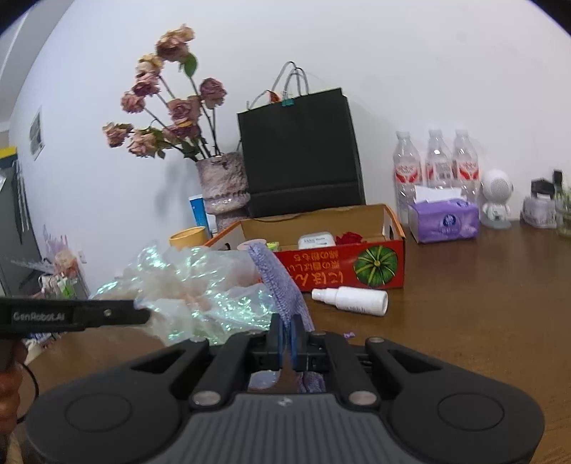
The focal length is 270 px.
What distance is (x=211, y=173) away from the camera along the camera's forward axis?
2.026ft

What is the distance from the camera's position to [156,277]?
18.8 cm

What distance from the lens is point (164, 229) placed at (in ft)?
3.058

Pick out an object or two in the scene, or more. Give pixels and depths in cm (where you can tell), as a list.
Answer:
- white spray bottle (351, 299): 30.1 cm
- purple knitted cloth (282, 286)
- tissue pack (443, 221): 43.4 cm

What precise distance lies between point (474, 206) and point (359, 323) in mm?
345

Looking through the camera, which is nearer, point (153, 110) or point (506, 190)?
point (506, 190)

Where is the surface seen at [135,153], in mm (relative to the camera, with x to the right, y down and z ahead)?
(-359, -249, 523)

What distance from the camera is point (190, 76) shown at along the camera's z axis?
41.3 cm

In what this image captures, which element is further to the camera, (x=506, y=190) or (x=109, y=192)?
(x=109, y=192)

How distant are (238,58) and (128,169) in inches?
24.71

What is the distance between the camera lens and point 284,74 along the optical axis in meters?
0.570

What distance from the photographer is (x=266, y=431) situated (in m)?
0.045

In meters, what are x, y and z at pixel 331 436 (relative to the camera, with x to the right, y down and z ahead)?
(0.009, 0.035, 0.043)

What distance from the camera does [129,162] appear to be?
0.878 meters

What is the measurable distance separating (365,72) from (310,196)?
345mm

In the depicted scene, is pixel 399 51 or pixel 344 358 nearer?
pixel 344 358

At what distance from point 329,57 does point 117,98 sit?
33.80 inches

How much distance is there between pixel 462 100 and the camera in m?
0.440
